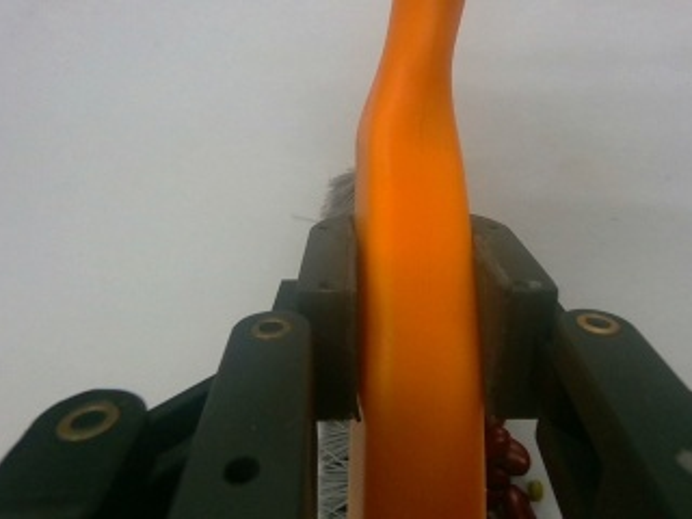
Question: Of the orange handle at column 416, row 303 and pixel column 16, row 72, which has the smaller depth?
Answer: The orange handle at column 416, row 303

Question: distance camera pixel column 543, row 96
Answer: 17 cm

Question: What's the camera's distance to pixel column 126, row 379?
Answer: 17 cm

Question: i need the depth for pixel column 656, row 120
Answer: 15 cm

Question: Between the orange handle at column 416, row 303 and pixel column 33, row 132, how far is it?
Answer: 24 cm

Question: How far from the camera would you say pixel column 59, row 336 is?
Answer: 19 cm

